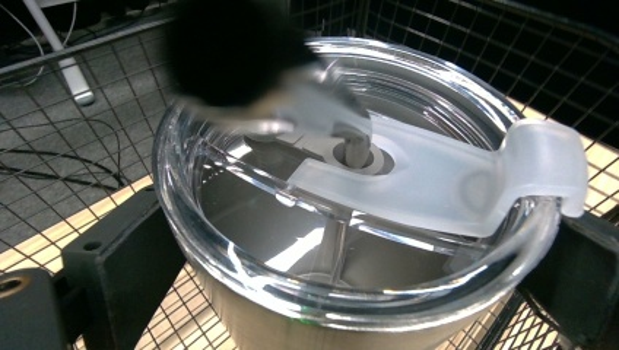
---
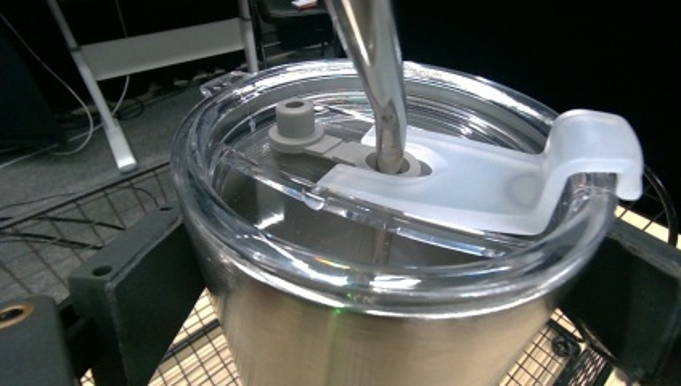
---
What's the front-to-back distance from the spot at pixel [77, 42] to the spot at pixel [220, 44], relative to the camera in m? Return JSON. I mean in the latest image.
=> {"estimate_m": 0.33}
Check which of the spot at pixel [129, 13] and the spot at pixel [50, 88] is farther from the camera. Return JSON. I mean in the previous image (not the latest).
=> {"estimate": "spot at pixel [129, 13]"}
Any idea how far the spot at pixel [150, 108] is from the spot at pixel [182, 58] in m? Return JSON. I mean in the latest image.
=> {"estimate_m": 0.32}
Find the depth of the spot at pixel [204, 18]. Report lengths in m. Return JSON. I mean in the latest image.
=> {"estimate_m": 1.62}
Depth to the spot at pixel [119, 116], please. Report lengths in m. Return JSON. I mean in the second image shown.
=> {"estimate_m": 1.67}
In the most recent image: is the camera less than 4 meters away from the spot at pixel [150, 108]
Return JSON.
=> {"estimate": true}
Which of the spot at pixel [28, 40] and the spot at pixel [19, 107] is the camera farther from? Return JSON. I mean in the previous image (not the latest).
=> {"estimate": "spot at pixel [28, 40]"}
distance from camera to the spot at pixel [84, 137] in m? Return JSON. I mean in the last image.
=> {"estimate_m": 1.55}
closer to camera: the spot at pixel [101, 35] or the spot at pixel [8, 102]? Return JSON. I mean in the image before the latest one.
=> {"estimate": "spot at pixel [8, 102]"}
